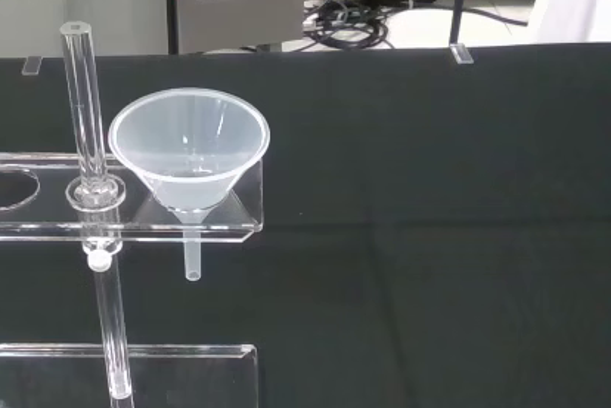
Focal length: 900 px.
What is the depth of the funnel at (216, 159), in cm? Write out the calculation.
True size ≈ 7.6 cm
Endpoints: (152, 198), (269, 128)
Size in the image = sqrt((269 - 152)^2 + (198 - 128)^2) = 136 px
Depth = focal length * true size / size in the image = 900 * 7.6 / 136 = 50.3 cm
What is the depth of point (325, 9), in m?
2.491
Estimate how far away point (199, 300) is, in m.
0.730
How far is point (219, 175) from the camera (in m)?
0.516
